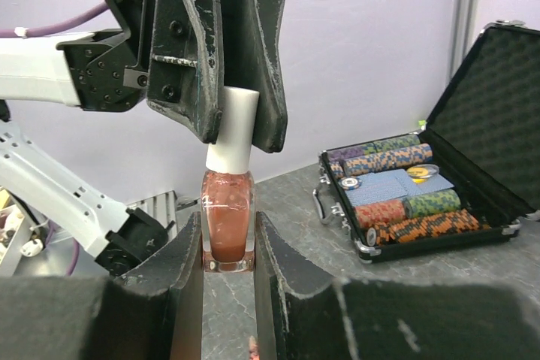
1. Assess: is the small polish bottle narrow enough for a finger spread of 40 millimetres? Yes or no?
yes
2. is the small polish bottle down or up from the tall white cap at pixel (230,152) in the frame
down
